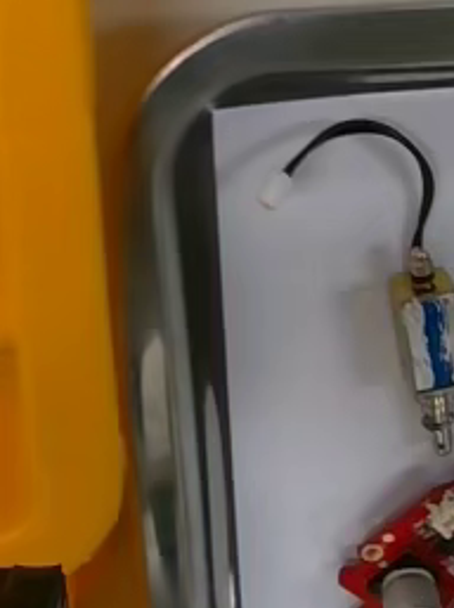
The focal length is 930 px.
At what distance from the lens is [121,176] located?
0.220 m

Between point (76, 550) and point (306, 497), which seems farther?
point (306, 497)

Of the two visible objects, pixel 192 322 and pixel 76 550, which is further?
pixel 192 322

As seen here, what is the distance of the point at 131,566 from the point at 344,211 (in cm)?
11.4

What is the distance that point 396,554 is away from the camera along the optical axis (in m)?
0.272

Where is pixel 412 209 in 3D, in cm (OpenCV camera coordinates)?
(4.7, -2.4, 23.4)

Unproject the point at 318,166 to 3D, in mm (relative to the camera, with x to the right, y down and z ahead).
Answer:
(22, -34, 226)

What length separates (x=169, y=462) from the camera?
0.239 metres

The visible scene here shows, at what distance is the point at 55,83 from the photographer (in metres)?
0.148

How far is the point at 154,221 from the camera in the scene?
0.209 m

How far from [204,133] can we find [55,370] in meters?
0.072

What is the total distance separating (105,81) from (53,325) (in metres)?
0.073

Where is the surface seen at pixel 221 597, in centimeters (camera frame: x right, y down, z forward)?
(-0.1, 8.1, 27.8)

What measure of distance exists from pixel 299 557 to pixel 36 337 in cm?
13.9

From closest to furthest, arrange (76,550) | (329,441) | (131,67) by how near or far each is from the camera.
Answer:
(76,550)
(131,67)
(329,441)

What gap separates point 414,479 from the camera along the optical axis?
0.271 metres

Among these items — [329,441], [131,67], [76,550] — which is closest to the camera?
[76,550]

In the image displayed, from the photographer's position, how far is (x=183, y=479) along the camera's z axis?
244mm

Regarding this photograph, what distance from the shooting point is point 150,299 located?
221mm

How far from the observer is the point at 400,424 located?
262 millimetres

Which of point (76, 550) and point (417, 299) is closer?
point (76, 550)

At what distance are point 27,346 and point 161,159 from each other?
0.176ft
